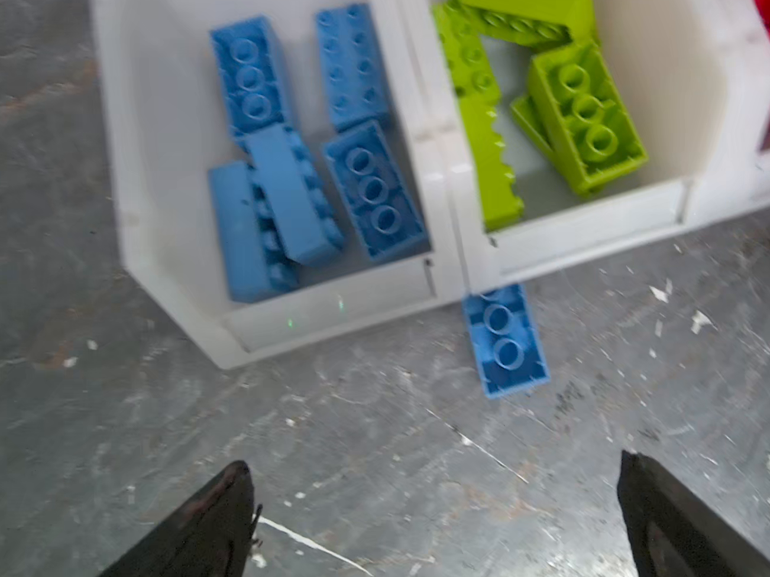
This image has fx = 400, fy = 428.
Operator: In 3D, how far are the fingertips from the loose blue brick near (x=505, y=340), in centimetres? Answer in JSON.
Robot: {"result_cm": 10.2}
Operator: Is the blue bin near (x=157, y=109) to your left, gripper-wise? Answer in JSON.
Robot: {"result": true}
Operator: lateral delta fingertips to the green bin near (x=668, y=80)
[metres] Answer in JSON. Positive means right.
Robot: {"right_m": 0.105}
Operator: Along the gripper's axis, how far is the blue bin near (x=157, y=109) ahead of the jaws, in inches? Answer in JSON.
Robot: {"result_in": 4.7}
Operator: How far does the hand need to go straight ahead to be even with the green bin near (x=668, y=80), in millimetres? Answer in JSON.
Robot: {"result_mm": 133}
